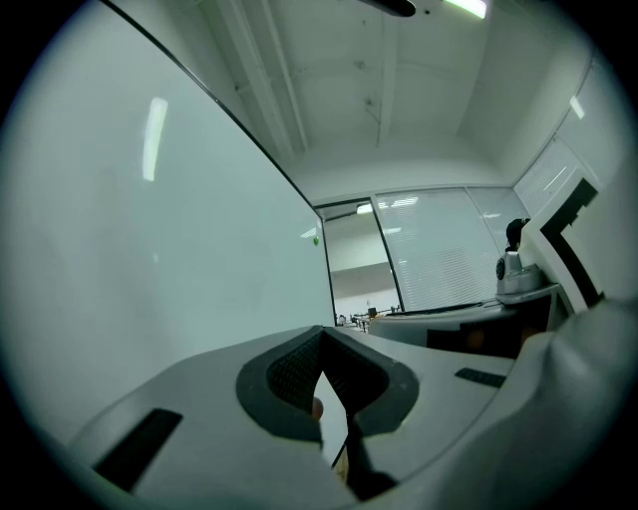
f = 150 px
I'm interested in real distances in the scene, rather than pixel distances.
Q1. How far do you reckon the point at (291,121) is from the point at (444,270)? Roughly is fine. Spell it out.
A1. Ninety-one inches.

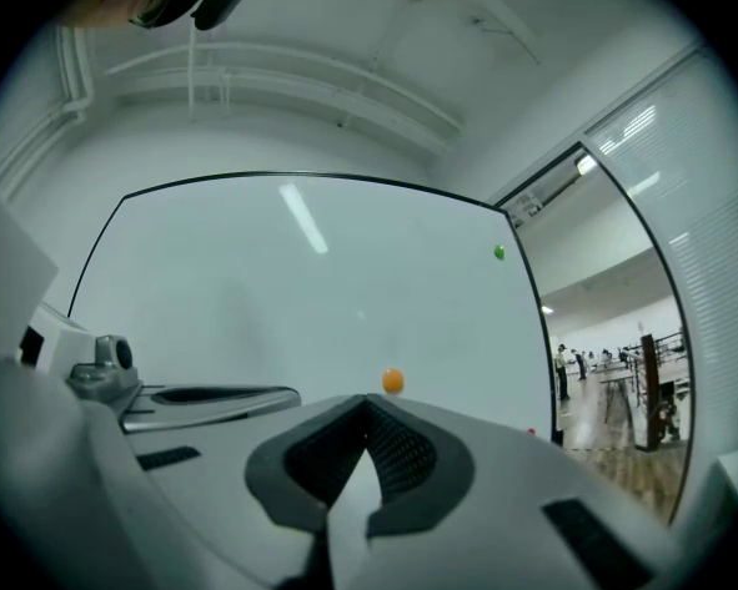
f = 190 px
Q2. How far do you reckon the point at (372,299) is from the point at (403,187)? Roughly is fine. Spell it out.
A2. Eleven inches.

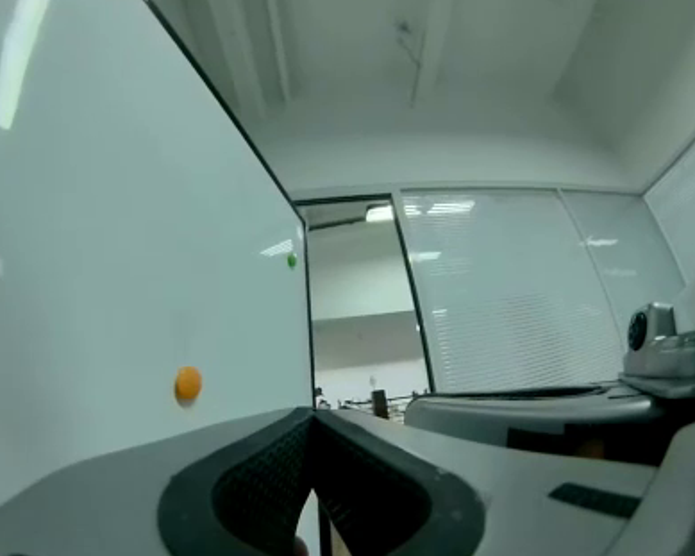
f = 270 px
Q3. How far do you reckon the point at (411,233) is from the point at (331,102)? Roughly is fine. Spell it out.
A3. Forty-nine inches.

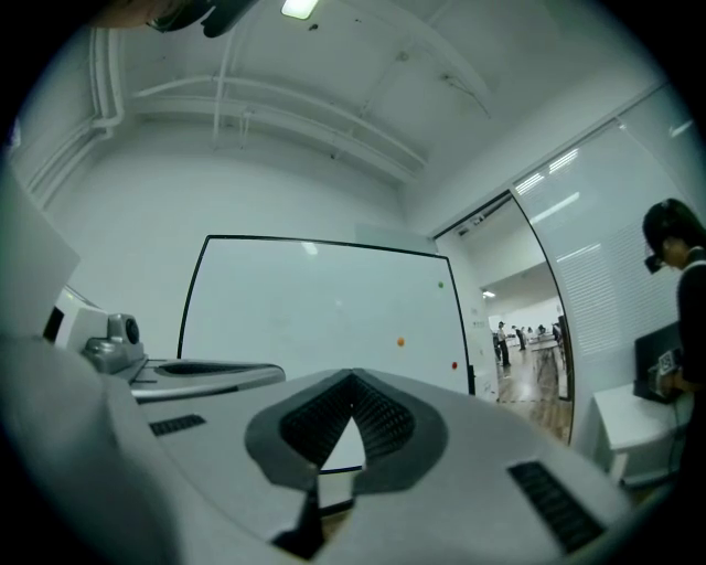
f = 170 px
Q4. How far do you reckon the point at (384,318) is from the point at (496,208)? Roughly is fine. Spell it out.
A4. One hundred thirty-one inches.

